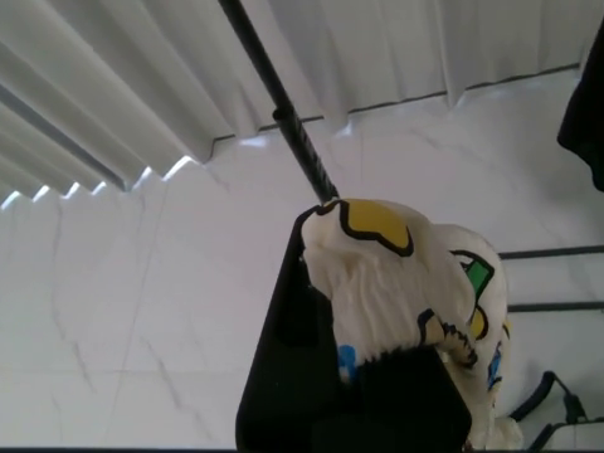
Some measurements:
* **range to the spot at pixel x=415, y=130:** 5 feet.
* **distance from camera to the spot at pixel x=196, y=161:** 5 feet.
* **the spot at pixel x=199, y=55 depth value:** 4 feet.
* **the spot at pixel x=34, y=223 distance from the spot at pixel x=368, y=136:** 5 feet.
* **distance between the spot at pixel x=199, y=55 and the spot at pixel x=531, y=20:** 3 feet.
* **measured depth of the spot at pixel x=531, y=20:** 4 feet.
